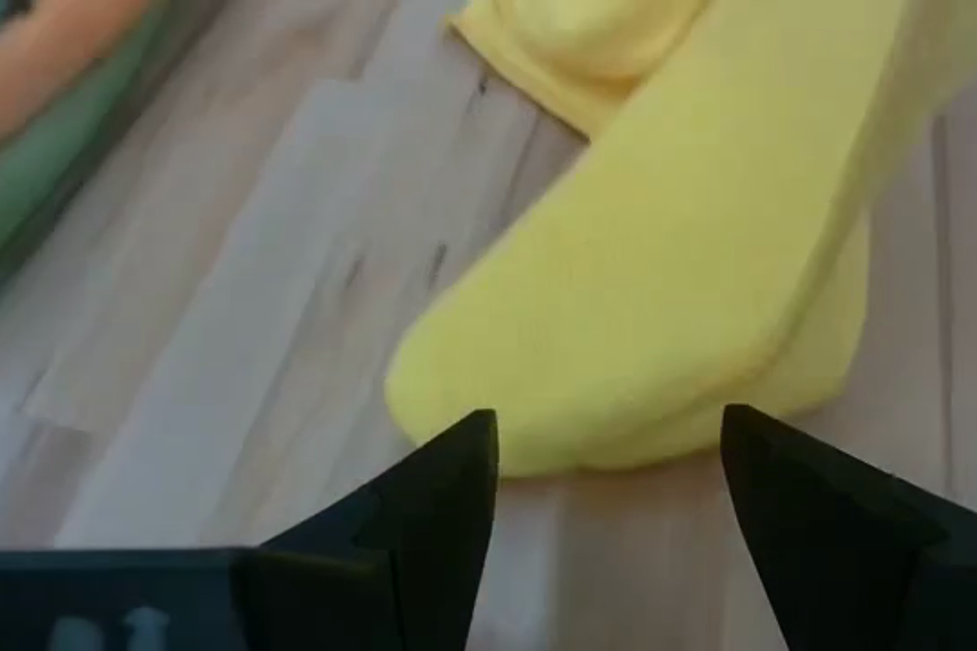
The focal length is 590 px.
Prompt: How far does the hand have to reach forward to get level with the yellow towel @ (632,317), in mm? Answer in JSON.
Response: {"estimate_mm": 17}

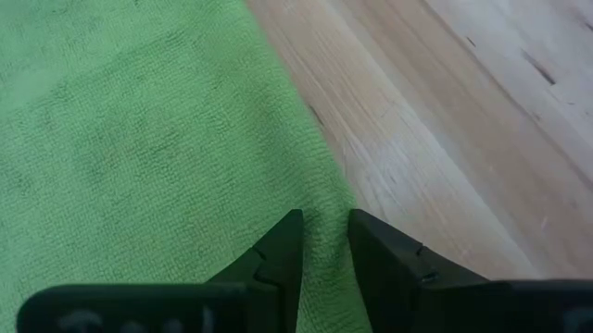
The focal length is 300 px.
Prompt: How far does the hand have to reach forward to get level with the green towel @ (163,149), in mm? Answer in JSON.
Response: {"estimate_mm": 24}

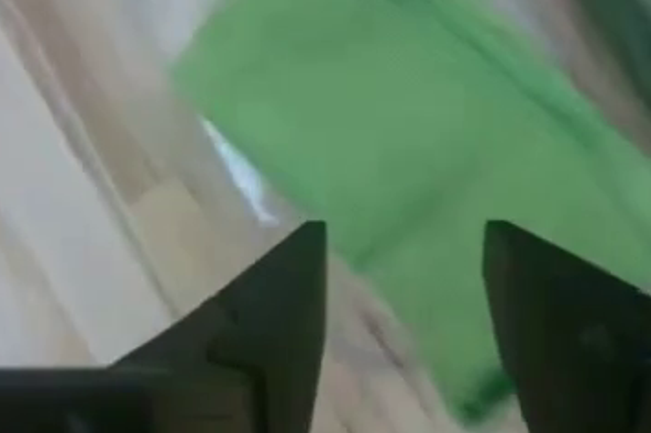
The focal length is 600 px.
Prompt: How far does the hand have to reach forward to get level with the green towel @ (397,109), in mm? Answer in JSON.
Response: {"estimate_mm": 143}

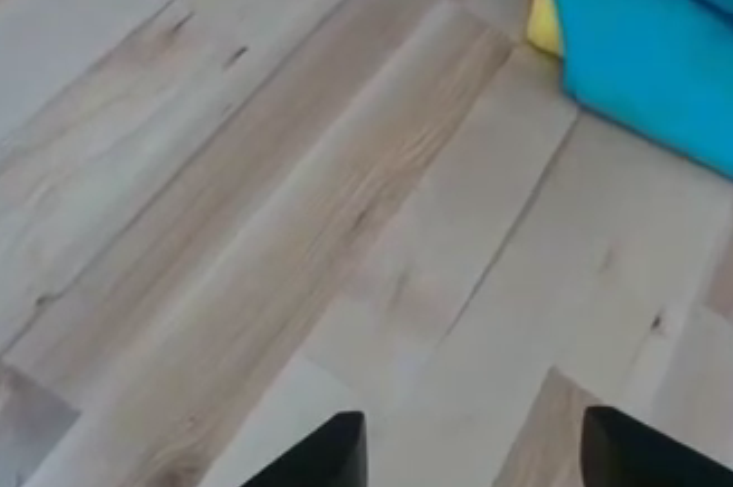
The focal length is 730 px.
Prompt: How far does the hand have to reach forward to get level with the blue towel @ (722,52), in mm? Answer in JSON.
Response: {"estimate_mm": 307}

